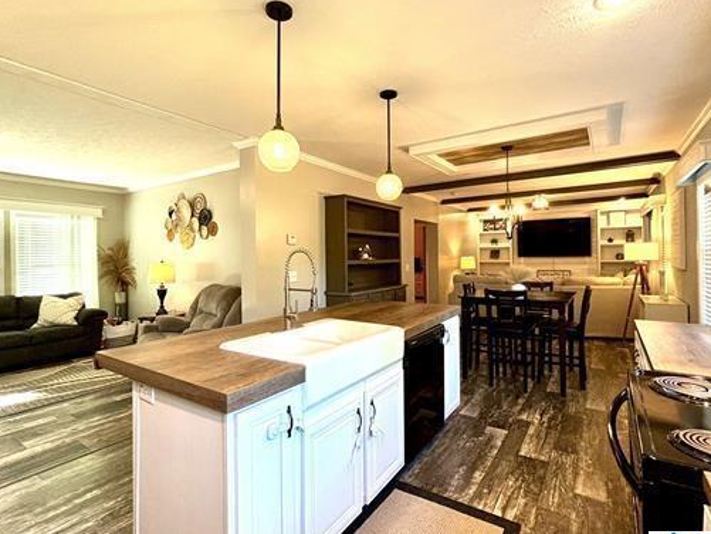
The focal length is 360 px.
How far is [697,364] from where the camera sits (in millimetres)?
1567

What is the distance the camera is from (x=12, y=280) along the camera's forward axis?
208 inches

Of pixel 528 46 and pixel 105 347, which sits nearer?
pixel 528 46

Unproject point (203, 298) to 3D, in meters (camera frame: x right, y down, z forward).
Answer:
(-1.94, 0.40, 4.71)

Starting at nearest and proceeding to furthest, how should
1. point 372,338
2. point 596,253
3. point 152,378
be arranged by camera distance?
point 152,378 < point 372,338 < point 596,253

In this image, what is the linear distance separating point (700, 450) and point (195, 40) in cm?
269

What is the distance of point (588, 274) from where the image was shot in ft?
28.2

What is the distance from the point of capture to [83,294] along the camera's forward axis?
5742 millimetres

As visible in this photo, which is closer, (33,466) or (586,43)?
(586,43)

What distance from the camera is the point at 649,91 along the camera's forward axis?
2585 millimetres

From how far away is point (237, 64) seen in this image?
7.43 ft

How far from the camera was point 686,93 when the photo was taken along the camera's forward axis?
2588 mm

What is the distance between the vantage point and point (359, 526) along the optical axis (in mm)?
1879

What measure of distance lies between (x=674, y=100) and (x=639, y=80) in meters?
0.59

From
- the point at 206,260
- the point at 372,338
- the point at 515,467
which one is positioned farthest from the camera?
the point at 206,260

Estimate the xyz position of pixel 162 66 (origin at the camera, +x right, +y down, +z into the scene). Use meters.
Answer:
(-1.23, -1.28, 2.30)

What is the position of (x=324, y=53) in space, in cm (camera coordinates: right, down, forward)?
(-18, -128, 212)

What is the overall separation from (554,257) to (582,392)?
6227 millimetres

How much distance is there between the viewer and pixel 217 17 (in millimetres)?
1810

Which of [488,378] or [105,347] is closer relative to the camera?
[488,378]

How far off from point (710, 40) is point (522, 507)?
278cm

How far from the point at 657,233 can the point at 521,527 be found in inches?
229

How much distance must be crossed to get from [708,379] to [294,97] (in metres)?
2.86
